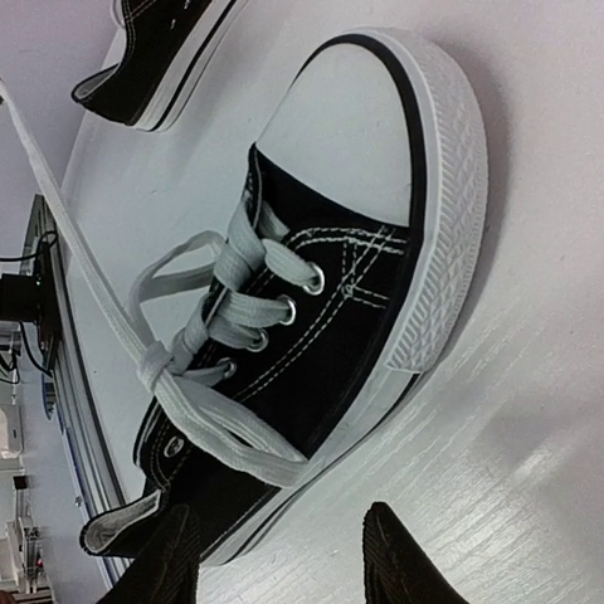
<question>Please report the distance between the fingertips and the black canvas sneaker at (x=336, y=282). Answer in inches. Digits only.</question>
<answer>2.4</answer>
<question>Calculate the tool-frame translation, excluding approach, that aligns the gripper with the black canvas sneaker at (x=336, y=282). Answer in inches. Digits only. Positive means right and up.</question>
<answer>(0.5, 1.6)</answer>
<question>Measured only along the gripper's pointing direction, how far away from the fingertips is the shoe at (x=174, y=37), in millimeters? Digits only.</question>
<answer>226</answer>
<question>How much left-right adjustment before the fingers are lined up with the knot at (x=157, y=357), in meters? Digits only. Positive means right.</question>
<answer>-0.038</answer>
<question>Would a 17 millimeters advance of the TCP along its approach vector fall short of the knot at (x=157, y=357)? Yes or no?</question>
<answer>yes</answer>
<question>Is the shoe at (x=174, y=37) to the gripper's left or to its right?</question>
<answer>left</answer>
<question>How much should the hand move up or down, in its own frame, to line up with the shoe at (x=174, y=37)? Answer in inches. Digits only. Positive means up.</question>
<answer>5.3</answer>
